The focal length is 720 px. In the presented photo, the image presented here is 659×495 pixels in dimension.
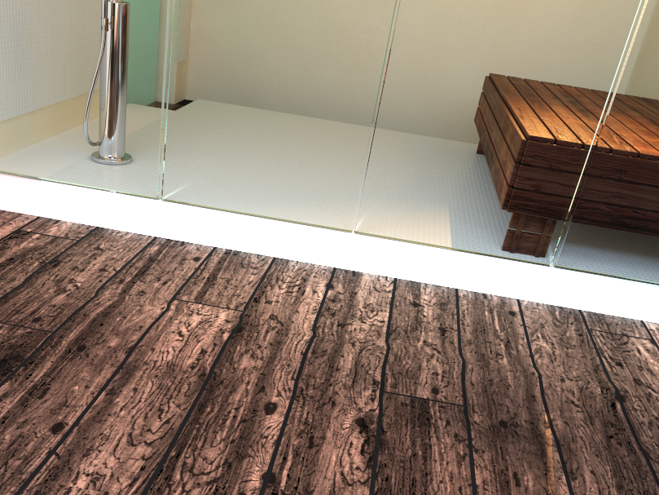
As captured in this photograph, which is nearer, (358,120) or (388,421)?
(388,421)

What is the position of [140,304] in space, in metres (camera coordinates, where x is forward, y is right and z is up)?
(2.05, -0.54, -0.16)

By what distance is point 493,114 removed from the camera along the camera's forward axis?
225 centimetres

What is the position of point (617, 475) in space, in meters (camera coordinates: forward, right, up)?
(1.62, 0.66, -0.52)

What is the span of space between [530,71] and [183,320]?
1.26 metres

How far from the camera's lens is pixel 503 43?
218 cm

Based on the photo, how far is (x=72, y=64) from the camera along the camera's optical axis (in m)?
2.36

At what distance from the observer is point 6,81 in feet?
7.91

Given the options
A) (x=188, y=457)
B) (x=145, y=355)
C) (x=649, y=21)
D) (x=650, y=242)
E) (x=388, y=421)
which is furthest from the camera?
(x=650, y=242)

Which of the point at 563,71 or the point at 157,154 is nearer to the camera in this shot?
the point at 563,71

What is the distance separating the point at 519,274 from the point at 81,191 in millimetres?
1527

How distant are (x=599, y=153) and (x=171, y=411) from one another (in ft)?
4.97

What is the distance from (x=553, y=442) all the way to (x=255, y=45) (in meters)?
1.45

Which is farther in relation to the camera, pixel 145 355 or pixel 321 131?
pixel 321 131

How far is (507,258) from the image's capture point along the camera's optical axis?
2455 millimetres

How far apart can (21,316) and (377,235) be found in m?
1.14

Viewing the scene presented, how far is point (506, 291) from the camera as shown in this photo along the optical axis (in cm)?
246

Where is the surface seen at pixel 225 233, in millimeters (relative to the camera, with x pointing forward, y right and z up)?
(2503, -360, 47)

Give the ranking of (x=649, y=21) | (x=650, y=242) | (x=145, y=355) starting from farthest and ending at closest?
(x=650, y=242) → (x=649, y=21) → (x=145, y=355)

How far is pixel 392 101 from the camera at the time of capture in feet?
7.48

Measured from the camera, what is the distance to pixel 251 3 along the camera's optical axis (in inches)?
87.7

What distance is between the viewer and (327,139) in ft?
7.71

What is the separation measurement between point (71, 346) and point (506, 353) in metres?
1.19
